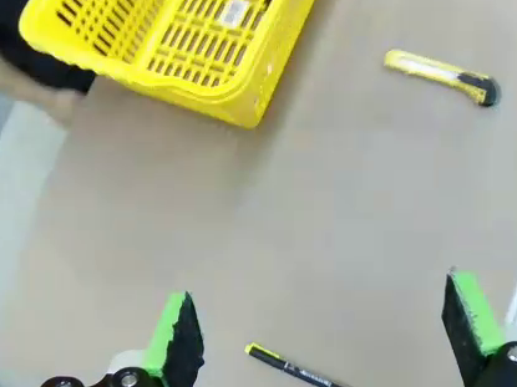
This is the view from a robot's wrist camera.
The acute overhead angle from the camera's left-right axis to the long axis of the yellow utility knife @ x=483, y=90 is 26 degrees.
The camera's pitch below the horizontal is 76 degrees.
